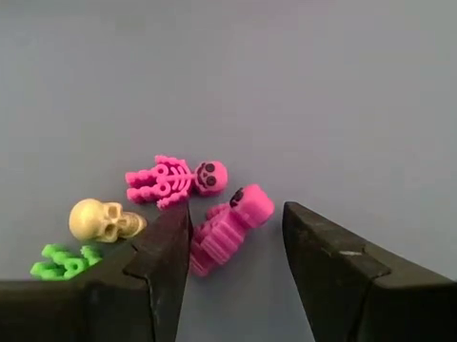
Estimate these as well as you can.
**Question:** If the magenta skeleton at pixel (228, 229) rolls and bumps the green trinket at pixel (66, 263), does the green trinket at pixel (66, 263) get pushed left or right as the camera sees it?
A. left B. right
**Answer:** A

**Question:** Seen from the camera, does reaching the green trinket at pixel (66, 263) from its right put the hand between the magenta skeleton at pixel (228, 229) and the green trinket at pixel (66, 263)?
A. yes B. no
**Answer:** A

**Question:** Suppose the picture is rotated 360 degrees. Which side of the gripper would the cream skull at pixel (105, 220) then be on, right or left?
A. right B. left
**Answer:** B

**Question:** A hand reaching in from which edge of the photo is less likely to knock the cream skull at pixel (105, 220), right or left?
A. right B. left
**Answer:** A

